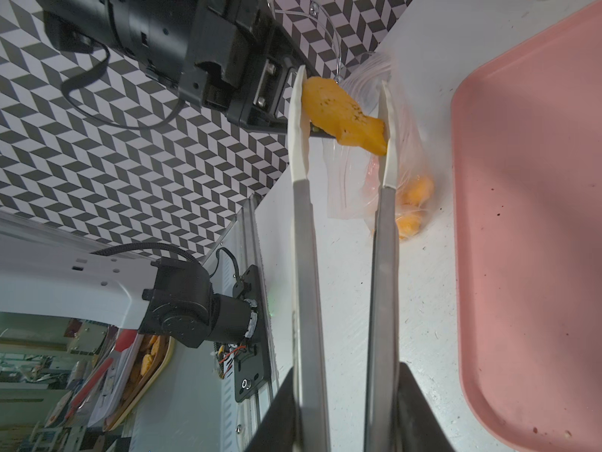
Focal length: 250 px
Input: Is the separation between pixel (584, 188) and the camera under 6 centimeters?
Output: no
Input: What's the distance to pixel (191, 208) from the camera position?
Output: roughly 63.4 centimeters
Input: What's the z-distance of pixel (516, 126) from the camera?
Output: roughly 20.3 centimeters
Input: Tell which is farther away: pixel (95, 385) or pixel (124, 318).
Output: pixel (95, 385)
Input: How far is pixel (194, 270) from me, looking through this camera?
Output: roughly 35.9 centimeters
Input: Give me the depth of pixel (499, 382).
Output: roughly 14.6 centimeters
